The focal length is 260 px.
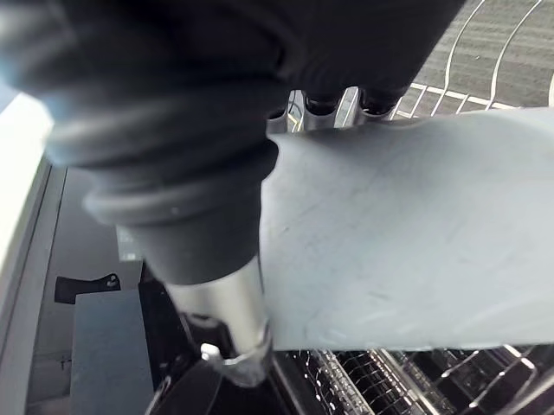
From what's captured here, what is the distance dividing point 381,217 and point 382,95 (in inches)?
1.70

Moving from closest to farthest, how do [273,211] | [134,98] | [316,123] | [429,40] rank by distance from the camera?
[134,98]
[429,40]
[273,211]
[316,123]

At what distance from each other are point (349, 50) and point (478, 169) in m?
0.051

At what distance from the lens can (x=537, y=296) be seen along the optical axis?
2.59 inches

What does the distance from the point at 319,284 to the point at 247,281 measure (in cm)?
2.3

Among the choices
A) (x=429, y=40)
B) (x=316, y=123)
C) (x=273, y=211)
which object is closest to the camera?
(x=429, y=40)

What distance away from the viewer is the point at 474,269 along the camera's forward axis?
70 mm

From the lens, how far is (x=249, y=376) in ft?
0.254

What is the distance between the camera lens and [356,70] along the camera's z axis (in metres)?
0.068

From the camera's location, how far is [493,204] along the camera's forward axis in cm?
7.2

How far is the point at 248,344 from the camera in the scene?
0.240 feet

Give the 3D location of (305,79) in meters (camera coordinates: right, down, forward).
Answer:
(0.009, -0.036, 0.068)

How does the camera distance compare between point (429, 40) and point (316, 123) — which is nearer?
point (429, 40)

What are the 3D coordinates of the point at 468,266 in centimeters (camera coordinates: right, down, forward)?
(5.3, 1.3, 7.0)

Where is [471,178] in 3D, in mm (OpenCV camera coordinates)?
(57, -11, 75)

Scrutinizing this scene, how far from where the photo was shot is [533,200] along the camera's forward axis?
0.069 meters

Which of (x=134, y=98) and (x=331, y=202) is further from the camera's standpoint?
(x=331, y=202)

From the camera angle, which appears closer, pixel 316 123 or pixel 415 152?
pixel 415 152

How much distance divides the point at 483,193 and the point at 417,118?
1.20 inches

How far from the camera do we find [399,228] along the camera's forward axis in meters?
0.074

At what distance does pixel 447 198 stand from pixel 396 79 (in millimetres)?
37

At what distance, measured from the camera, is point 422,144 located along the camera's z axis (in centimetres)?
8.1

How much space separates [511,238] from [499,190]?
0.53 inches
